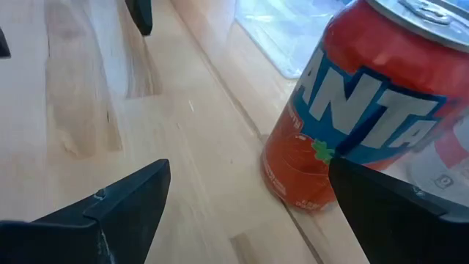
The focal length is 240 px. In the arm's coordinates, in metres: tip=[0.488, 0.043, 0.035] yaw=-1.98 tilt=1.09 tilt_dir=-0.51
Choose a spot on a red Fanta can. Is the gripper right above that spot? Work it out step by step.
Red Fanta can: at (379, 94)
Spot straight below the gripper: (233, 216)
Gap right in the picture: about 0.038 m
Gap up in the picture: about 0.012 m
Picture right, in the arm's axes = (cos(yaw), sin(yaw)) = (cos(-1.98), sin(-1.98)) = (-0.398, -0.917)
Picture up, in the arm's axes = (-sin(yaw), cos(yaw)) = (0.917, -0.398)
Move = gap right * picture right + gap up * picture up = 0.038 * (-0.398, -0.917) + 0.012 * (0.917, -0.398) = (-0.004, -0.040) m
Target = tip + move = (0.488, 0.043) + (-0.004, -0.040) = (0.484, 0.003) m
Distance to move = sqrt((-0.004)^2 + (-0.040)^2) = 0.040 m
Lined up (within 0.02 m)? 0.040 >= 0.02, so no
